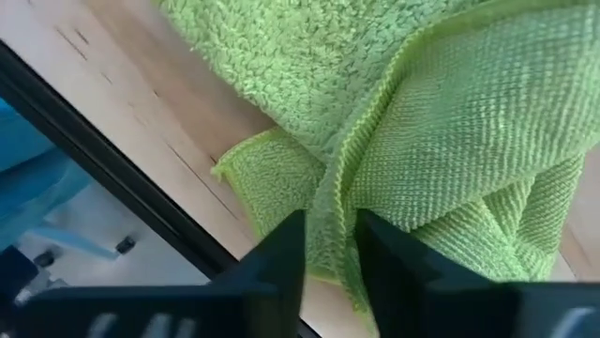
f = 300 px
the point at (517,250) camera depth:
11.9 cm.
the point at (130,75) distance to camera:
12.5 cm.
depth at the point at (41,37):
12.1 cm.
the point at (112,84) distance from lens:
12.7 cm.
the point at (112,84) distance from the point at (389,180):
11.8 cm.
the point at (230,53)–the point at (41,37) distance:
7.9 cm.
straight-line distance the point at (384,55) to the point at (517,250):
9.2 cm.
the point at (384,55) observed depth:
11.2 cm.
